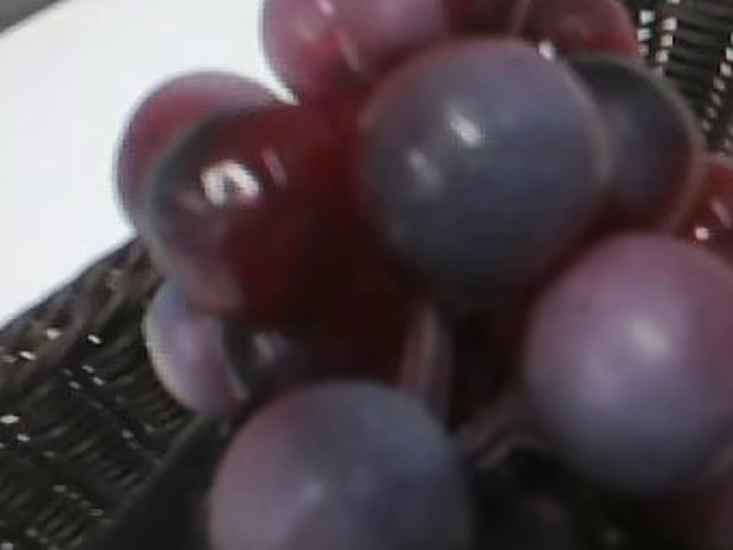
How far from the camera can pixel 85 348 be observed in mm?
261

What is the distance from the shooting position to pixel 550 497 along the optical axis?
9.5 cm

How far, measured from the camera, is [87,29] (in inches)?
14.49

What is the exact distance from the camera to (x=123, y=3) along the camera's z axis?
1.219ft

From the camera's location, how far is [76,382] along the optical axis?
26.4cm

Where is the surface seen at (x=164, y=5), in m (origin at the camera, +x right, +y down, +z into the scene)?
(-0.072, -0.096, 0.371)

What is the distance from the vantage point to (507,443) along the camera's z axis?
0.092 m

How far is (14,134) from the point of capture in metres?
0.352

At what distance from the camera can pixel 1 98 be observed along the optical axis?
35.7 cm

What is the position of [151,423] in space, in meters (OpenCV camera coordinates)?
(-0.057, 0.039, 0.284)
